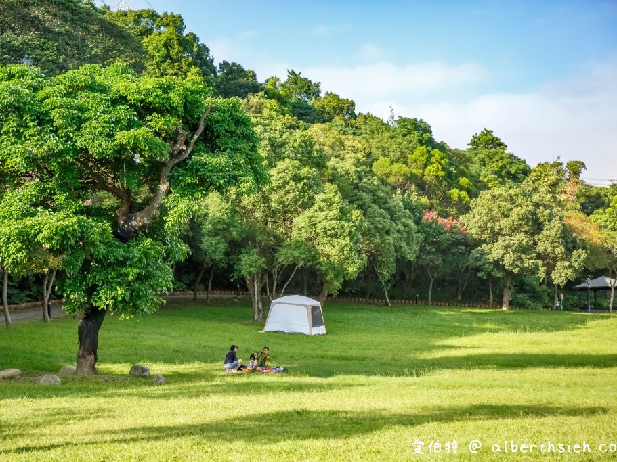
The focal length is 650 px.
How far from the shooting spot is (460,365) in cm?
2192

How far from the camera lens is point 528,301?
6046 centimetres

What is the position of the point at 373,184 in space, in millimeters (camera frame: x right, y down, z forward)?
(4827, -3474, 48172)

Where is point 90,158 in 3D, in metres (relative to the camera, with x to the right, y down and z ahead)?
(-5.98, -1.99, 17.62)

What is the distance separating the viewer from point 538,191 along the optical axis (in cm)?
5925

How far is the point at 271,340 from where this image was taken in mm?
29300

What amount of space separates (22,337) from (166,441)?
667 inches

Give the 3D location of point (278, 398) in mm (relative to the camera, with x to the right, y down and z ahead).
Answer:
(-659, 3611, 13950)

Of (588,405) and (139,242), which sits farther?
(139,242)

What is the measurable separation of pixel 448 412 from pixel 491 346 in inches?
689

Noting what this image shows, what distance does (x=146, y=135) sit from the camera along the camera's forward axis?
16154 mm

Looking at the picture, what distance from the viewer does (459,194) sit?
73.1 meters

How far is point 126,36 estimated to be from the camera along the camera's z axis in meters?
53.2

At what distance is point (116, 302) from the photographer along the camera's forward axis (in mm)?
16682

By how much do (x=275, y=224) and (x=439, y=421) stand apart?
2515 centimetres

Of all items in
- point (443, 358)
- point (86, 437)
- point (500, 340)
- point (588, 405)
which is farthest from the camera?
point (500, 340)

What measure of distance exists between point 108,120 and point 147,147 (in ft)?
4.42

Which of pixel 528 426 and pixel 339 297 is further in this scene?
pixel 339 297

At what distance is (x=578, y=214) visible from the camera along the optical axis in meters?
64.8

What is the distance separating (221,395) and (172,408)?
85.8 inches

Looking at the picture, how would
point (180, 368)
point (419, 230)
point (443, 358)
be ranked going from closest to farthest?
point (180, 368) < point (443, 358) < point (419, 230)

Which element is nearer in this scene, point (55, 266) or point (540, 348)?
point (55, 266)

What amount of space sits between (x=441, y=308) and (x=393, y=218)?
11804 mm
